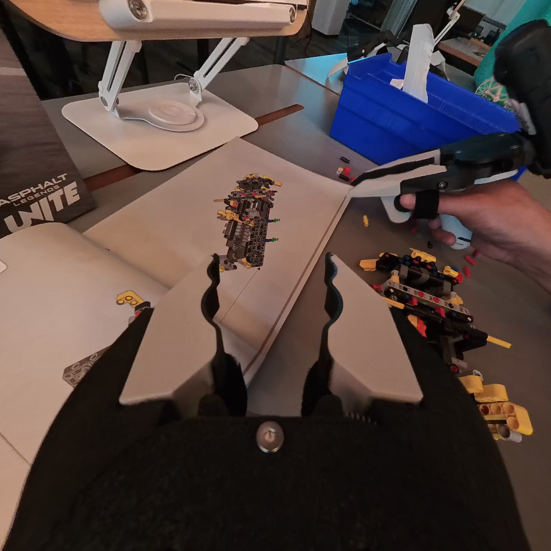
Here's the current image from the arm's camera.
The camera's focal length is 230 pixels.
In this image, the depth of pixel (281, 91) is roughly 48.9cm.
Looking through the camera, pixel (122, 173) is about 25.7cm away.
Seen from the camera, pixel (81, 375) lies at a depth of 14.0cm.
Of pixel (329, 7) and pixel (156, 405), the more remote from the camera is pixel (329, 7).
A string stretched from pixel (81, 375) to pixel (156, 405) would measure 12.3cm.
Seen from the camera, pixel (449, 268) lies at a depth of 28.7cm.
